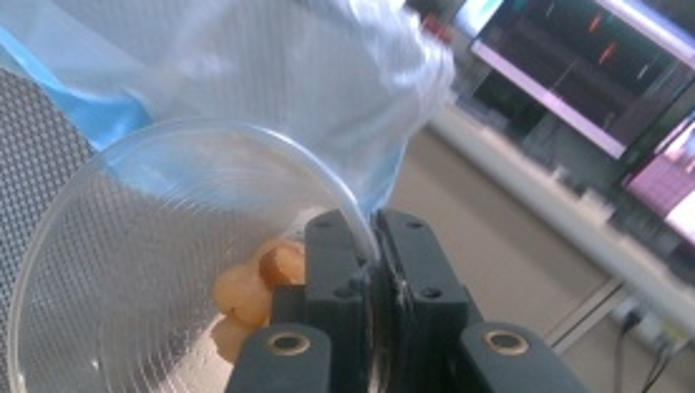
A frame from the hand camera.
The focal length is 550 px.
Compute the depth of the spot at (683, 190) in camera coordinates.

167.7 centimetres

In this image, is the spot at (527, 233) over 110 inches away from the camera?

no

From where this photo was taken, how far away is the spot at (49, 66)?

15.1 centimetres

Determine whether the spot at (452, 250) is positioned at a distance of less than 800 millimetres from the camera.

no

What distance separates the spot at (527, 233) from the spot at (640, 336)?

37.5 centimetres

